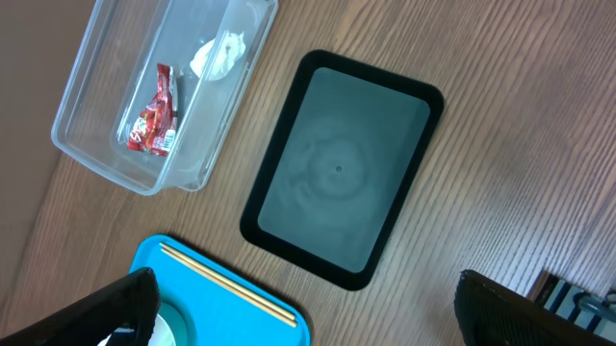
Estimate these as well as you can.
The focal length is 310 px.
What is the projected distance from the fingertips to the wooden chopstick at (234, 287) along the approach direction?

Approx. 0.28 m.

Figure out the distance from the fingertips to the teal tray at (225, 321).

Approx. 0.44 m.

Which direction and how far sideways to align the fingertips with the wooden chopstick at (234, 287)?

0.11 m left.

wrist cam says up or down from the gripper axis for the wooden chopstick at (234, 287)?

Down.

